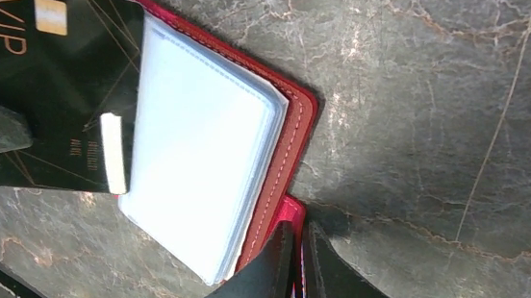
Distance from the end of the fingers to the black card seen at (x=51, y=36), please. (in inches)
~4.2 in.
What's the range from the camera to the red card holder seen at (x=272, y=209) in inches?
~5.9 in.
How far do I need to slide sideways to line up with the red card holder seen at (x=272, y=209) in inches?
Left by 0.4 in.
